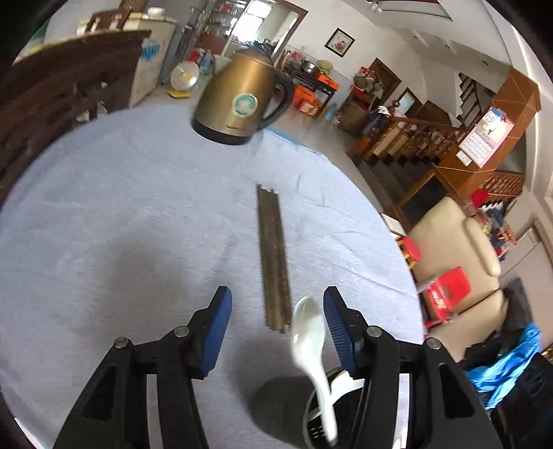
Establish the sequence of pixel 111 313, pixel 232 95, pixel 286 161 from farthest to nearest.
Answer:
1. pixel 286 161
2. pixel 232 95
3. pixel 111 313

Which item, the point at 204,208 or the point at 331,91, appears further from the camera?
the point at 331,91

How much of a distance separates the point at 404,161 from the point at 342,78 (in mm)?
2338

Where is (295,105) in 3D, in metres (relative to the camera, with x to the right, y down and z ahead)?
(0.364, -2.480, 3.427)

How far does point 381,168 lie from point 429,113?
11.212ft

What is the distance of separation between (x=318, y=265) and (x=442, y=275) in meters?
1.730

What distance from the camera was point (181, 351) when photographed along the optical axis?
6.4 cm

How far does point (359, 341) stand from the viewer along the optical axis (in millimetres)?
74

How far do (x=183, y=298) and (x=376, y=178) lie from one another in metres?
2.898

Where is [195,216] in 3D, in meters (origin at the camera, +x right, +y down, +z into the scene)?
(-0.109, -0.028, 0.270)

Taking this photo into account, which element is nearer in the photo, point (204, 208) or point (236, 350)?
point (236, 350)

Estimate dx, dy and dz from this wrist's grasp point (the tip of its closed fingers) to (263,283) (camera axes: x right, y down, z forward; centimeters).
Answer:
(-1.6, 2.3, 12.9)

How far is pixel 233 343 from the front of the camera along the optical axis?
0.648 ft

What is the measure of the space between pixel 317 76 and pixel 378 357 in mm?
4093

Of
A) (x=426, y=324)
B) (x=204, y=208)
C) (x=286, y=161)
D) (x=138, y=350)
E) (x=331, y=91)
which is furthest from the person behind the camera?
(x=331, y=91)

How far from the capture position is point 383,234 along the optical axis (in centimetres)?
51.7

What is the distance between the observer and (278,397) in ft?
0.586

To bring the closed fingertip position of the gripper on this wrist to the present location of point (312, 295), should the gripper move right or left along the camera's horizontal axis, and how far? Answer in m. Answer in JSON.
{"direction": "right", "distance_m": 0.052}

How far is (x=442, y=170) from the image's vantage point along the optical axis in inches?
63.32

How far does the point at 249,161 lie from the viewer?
0.411 metres

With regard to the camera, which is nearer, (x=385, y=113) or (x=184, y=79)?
(x=184, y=79)

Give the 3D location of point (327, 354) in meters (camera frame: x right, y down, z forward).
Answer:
(0.066, 0.150, 0.234)

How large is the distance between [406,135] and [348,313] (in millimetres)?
3556

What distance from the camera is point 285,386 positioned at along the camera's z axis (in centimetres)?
19.0

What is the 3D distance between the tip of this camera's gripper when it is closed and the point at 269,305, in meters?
0.124

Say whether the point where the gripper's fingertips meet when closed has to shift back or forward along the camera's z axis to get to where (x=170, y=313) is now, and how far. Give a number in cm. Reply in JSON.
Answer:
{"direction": "forward", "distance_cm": 5.4}

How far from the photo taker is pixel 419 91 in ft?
11.538
